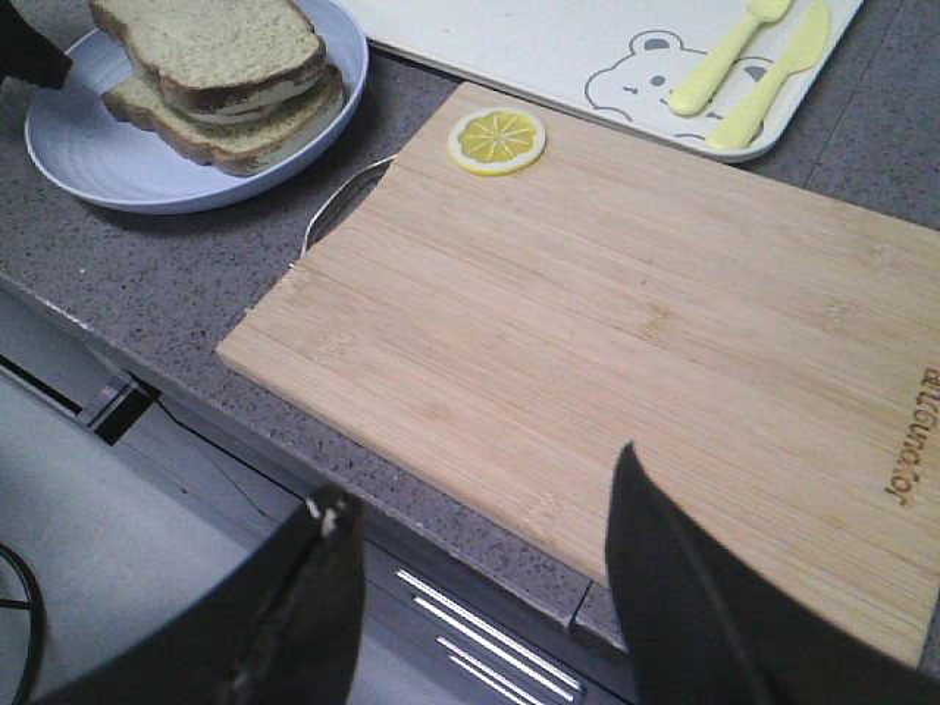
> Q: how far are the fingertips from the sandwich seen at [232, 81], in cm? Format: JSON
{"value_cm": 37.5}
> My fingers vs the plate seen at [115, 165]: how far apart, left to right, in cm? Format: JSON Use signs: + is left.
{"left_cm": 23.3}
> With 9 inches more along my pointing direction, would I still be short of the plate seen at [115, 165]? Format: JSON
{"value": true}
